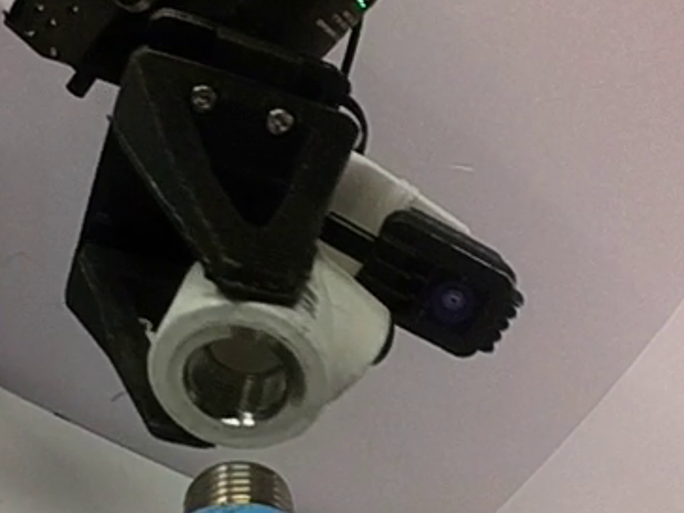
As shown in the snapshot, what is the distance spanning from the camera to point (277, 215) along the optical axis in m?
0.139

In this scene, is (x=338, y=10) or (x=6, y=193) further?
(x=6, y=193)

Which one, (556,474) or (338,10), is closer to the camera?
(338,10)

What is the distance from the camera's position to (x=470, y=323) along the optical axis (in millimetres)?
216

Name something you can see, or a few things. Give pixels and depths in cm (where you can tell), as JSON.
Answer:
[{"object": "metal thread", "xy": [245, 487]}, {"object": "white fitting", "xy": [260, 361], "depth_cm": 13.3}]

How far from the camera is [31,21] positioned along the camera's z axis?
267mm

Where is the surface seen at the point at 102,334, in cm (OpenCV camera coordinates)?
(-6.5, 2.1, 16.7)

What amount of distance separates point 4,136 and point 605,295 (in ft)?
2.290

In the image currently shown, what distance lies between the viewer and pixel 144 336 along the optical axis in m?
0.164

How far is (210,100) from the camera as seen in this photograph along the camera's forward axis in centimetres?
16.2

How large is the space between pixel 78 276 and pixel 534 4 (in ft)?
1.905

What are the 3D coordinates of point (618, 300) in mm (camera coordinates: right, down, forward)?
(352, 48, 774)

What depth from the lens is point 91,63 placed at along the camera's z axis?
0.263 meters

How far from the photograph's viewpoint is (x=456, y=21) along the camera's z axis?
61.0 cm

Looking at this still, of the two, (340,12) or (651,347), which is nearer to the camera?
(340,12)

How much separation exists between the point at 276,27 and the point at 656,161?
62.0cm

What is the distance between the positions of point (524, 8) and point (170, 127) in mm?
569

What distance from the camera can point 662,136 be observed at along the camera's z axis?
70.8 cm
